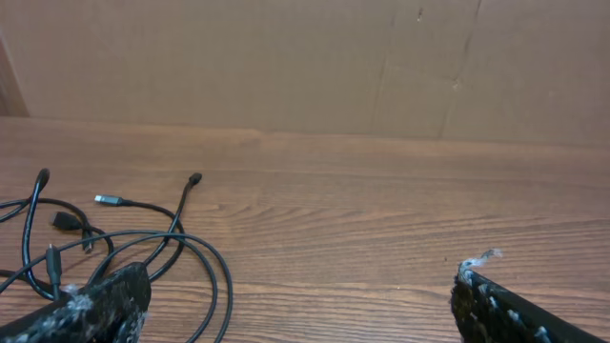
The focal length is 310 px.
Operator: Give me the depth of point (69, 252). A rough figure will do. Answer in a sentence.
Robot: It's about 12 inches away.
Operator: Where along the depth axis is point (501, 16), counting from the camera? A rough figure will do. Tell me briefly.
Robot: About 21 inches from the camera.
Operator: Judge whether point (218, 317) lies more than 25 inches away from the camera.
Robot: No
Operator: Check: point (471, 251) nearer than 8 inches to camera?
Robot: No
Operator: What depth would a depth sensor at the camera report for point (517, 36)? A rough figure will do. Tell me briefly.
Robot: Approximately 22 inches.
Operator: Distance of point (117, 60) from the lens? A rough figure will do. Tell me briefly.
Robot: 22 inches from the camera.
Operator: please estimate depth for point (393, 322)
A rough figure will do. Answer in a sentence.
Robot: That's 11 inches.
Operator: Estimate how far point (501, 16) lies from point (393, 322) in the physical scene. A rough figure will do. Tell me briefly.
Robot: Roughly 22 inches in a straight line.
